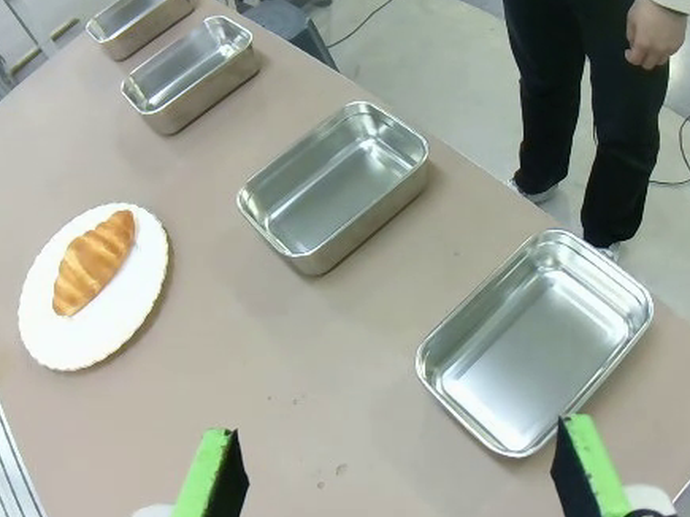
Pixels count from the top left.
(1) Looking at this photo, what's the depth of the point at (59, 26)?
(1) 285.7 centimeters
(2) 193.6 centimeters
Solution: (1) 285.7 centimeters
(2) Tell me the distance between the bread near (92, 260) and the point at (405, 99).
(1) 1407.1 centimeters
(2) 150.7 centimeters
(3) 668.2 centimeters
(4) 317.3 centimeters
Solution: (2) 150.7 centimeters
(3) What depth would a depth sensor at the camera report for the container near (535, 340)?
(1) 22.9 centimeters
(2) 48.3 centimeters
(3) 102.2 centimeters
Solution: (2) 48.3 centimeters
(4) Which is the more faraway one, the point at (184, 76) or the bread near (92, 260)?
(1) the bread near (92, 260)
(2) the point at (184, 76)
Solution: (2) the point at (184, 76)
(5) Kindly provide the distance between the point at (540, 49) and the container near (535, 340).
(1) 126.0 centimeters
(2) 51.6 centimeters
(3) 80.7 centimeters
(4) 33.0 centimeters
Solution: (3) 80.7 centimeters
